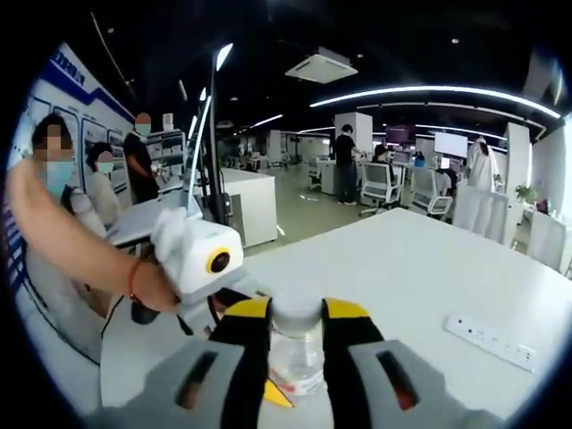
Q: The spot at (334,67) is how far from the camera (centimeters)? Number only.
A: 222.1
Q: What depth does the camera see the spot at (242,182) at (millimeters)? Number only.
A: 1752
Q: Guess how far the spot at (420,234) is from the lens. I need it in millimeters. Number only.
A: 569
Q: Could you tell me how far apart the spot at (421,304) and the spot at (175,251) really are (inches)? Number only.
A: 16.0
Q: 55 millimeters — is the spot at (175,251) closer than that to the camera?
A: No.
